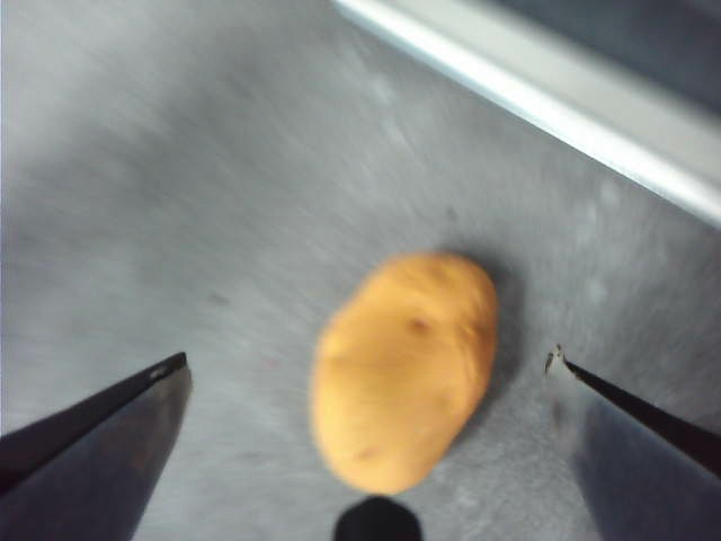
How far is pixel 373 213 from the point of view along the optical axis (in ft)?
0.824

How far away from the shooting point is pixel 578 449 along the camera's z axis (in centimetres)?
11.6

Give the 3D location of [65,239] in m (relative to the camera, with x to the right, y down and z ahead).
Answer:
(-0.171, -0.017, 0.288)

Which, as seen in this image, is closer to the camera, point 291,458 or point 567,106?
point 567,106

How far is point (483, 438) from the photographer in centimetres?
21.4

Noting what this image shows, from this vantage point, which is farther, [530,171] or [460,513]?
[530,171]

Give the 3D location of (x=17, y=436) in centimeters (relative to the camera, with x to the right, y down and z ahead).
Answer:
(-6.0, 2.9, 8.7)

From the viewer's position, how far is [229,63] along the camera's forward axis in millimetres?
296

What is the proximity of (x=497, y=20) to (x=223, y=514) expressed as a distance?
236 millimetres

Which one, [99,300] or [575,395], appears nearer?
[575,395]

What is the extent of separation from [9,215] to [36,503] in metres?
0.285

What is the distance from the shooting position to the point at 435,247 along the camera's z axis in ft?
0.786

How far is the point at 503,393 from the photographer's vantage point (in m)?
0.216

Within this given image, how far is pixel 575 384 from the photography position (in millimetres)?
116

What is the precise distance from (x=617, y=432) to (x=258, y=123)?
238 mm

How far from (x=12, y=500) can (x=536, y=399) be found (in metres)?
0.187

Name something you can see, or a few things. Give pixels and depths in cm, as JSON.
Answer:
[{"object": "potato", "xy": [406, 365], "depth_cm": 17.5}]

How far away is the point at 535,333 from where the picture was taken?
8.65 inches
